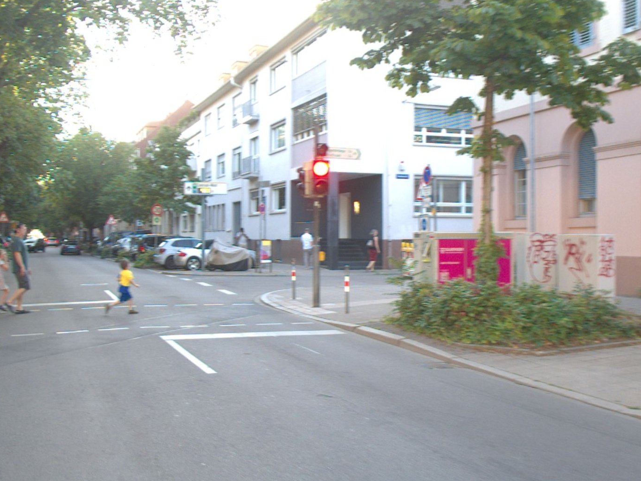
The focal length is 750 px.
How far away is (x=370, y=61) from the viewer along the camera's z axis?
1231cm

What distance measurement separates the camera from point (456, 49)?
10.2 m

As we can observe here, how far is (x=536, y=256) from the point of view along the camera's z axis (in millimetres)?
15006

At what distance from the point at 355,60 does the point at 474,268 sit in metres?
4.32

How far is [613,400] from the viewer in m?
7.59

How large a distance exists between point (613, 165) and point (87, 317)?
1190 centimetres

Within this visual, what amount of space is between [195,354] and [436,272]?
5.22 meters

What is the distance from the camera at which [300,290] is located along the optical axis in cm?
2091

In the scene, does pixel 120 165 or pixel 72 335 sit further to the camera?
pixel 120 165

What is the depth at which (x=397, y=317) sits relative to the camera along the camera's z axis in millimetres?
13522

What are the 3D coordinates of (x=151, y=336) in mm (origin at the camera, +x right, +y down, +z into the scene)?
(-2751, 1483, 12253)

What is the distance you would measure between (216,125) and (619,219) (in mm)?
39543

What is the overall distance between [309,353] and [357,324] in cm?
300

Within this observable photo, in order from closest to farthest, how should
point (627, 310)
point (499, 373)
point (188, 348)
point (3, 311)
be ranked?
1. point (499, 373)
2. point (188, 348)
3. point (627, 310)
4. point (3, 311)

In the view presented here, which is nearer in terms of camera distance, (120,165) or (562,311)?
(562,311)

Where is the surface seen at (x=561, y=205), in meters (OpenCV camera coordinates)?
(5.98, -0.84, 18.62)

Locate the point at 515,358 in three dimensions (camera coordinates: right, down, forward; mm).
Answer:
(2579, 1483, 9946)

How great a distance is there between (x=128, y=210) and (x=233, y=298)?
3222cm

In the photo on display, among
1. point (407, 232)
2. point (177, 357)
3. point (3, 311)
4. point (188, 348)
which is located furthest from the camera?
point (407, 232)

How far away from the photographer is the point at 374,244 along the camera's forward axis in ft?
104

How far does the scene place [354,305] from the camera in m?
17.0

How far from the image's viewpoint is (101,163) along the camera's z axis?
7137 cm

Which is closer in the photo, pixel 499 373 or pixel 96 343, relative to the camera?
pixel 499 373
